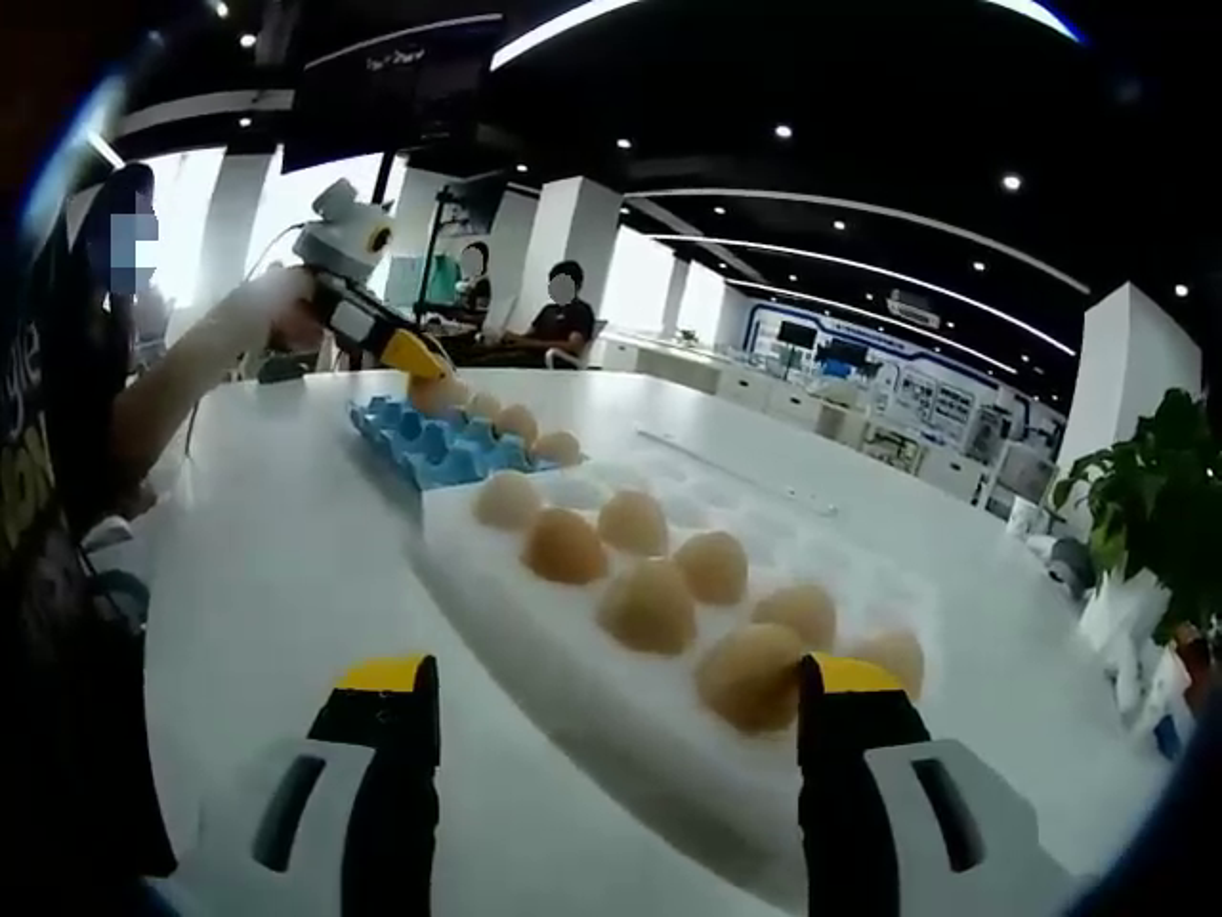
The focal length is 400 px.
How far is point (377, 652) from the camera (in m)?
0.147
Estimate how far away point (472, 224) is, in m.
1.573
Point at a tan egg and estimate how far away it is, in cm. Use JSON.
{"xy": [646, 610], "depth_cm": 15.3}
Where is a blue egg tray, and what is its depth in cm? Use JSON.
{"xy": [447, 449], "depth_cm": 29.8}
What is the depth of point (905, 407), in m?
2.608
